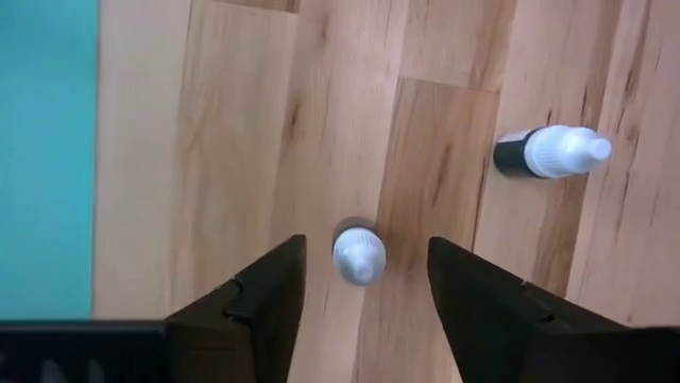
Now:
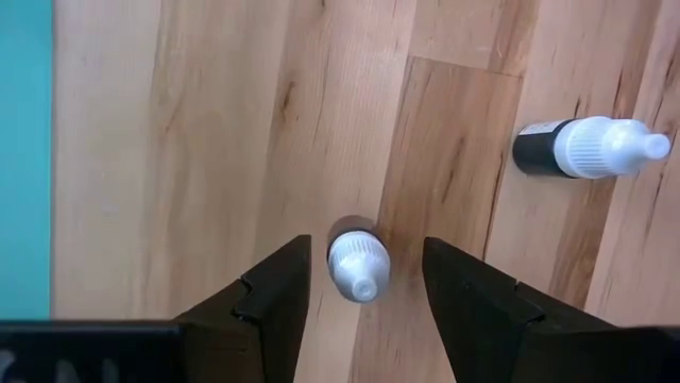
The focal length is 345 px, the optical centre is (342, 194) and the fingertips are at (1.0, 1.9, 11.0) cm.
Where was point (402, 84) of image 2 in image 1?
[394, 102]
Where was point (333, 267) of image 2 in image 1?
[337, 256]
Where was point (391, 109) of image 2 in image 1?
[385, 123]
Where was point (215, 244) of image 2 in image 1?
[233, 243]
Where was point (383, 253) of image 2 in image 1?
[380, 246]
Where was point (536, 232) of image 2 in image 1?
[517, 228]
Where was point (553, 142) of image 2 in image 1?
[523, 147]
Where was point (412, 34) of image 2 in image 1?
[401, 59]
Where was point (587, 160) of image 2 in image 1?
[549, 162]
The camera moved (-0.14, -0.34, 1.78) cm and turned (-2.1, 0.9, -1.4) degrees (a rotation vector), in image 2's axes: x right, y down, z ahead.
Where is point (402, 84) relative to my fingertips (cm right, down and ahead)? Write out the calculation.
In image 1: (394, 102)
Lens distortion: small
Without the rotation = (394, 102) rotated by (2.1, -0.9, 1.4) degrees = (391, 90)
Disparity in x = 391 − 402 = -11 px
Pixels from centre = 391 − 342 = 49 px
Depth = (focal length × move right − pixels from centre × move ahead) ÷ disparity = (345 × (-0.14) − 49 × 1.78) ÷ (-11) = (-48.3 − 87.22) ÷ (-11) = -135.52 ÷ (-11) = 12.3 cm
Right of the camera = (x − centre x) × depth ÷ focal length = (402 − 342) × 12.3 ÷ 345 = 2.1 cm
Down from the camera = (y − centre y) × depth ÷ focal length = (84 − 194) × 12.3 ÷ 345 = -3.9 cm
Offset = (right, down, depth) − fingertips = (2.1, -3.9, 12.3) − (1.0, 1.9, 11.0) = (1.1, -5.8, 1.3) cm
Between the fingers? no
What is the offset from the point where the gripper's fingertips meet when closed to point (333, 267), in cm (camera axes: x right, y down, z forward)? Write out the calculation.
In image 1: (337, 256)
Lens distortion: small
Without the rotation = (337, 256) rotated by (2.1, -0.9, 1.4) degrees = (330, 243)
Disparity in y = 243 − 267 = -24 px
Pixels from centre = 243 − 194 = 49 px
Depth = (focal length × move down − pixels from centre × move ahead) ÷ disparity = (345 × (-0.34) − 49 × 1.78) ÷ (-24) = (-117.3 − 87.22) ÷ (-24) = -204.52 ÷ (-24) = 8.5 cm
Right of the camera = (x − centre x) × depth ÷ focal length = (333 − 342) × 8.5 ÷ 345 = -0.2 cm
Down from the camera = (y − centre y) × depth ÷ focal length = (267 − 194) × 8.5 ÷ 345 = 1.8 cm
Offset = (right, down, depth) − fingertips = (-0.2, 1.8, 8.5) − (1.0, 1.9, 11.0) = (-1.2, -0.1, -2.5) cm
Between the fingers? yes
